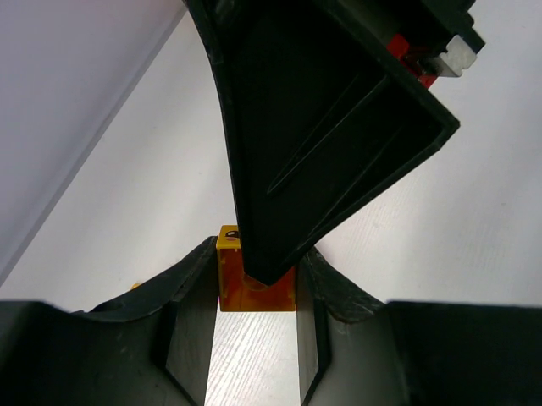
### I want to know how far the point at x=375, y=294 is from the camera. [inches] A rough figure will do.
Approximately 15 inches

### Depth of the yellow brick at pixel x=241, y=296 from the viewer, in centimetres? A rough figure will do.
Approximately 13 centimetres

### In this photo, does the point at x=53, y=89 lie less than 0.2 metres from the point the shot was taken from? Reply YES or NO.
NO

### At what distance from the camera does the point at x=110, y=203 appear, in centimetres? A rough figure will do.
Approximately 52 centimetres

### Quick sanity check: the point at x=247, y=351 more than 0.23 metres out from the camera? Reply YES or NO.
YES

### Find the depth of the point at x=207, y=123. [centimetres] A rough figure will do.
Approximately 53 centimetres

